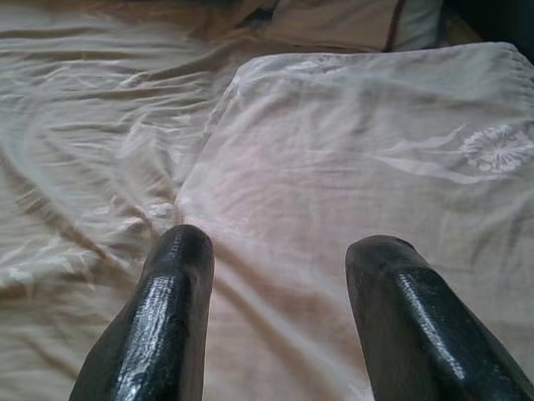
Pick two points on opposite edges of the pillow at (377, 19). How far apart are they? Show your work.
Physical size ≈ 28.6 cm
Edge pixels: (273, 19), (438, 19)
Size in pixels = 438 − 273 = 165 px
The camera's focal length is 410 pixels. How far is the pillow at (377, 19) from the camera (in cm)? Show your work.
Distance from the camera = focal length × physical size / size in pixels = 410 × 28.6 / 165 = 71.1 cm
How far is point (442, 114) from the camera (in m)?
0.391
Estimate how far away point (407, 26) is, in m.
0.677
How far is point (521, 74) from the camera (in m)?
0.417
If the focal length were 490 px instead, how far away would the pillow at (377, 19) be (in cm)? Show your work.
Distance from the camera = focal length × physical size / size in pixels = 490 × 28.6 / 165 = 84.9 cm
